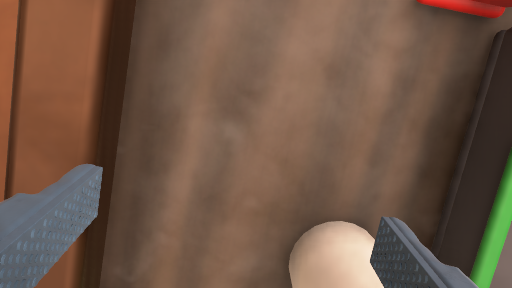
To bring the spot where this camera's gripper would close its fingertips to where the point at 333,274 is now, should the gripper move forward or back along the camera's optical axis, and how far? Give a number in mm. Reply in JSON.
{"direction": "forward", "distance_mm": 53}

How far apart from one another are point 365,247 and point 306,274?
4.2cm

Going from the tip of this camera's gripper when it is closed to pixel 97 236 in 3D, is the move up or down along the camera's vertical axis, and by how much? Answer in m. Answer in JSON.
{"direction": "down", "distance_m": 0.021}

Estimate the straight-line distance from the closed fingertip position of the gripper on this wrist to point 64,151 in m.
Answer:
0.095

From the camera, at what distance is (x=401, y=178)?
0.320m

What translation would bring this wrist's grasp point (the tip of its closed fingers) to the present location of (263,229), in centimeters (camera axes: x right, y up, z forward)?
(1.3, -3.0, 12.0)

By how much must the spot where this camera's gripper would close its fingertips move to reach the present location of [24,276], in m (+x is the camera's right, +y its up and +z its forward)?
(-0.063, -0.007, -0.071)

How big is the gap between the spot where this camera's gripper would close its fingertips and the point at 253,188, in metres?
0.113

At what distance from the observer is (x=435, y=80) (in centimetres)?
30.5

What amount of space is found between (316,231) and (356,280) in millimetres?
75

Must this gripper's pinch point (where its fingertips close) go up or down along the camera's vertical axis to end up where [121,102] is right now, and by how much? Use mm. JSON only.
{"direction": "up", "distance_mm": 58}

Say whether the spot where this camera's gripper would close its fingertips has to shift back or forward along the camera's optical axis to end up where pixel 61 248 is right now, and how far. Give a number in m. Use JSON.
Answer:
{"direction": "back", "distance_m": 0.044}

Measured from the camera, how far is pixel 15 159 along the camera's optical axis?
8.78 inches

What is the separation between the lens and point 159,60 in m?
0.297

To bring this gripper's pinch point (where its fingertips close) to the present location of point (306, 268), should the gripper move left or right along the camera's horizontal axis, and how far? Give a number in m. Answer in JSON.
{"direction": "right", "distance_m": 0.040}

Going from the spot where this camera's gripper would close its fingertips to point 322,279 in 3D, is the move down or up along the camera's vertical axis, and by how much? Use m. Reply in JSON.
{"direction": "down", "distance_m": 0.046}

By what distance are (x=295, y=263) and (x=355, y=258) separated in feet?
0.177

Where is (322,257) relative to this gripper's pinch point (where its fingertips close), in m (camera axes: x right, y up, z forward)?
(0.050, -0.039, 0.077)

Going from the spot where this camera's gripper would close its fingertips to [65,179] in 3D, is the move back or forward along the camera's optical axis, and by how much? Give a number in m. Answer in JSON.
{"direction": "back", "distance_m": 0.031}

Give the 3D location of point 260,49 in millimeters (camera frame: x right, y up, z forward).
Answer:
(3, 63, 298)
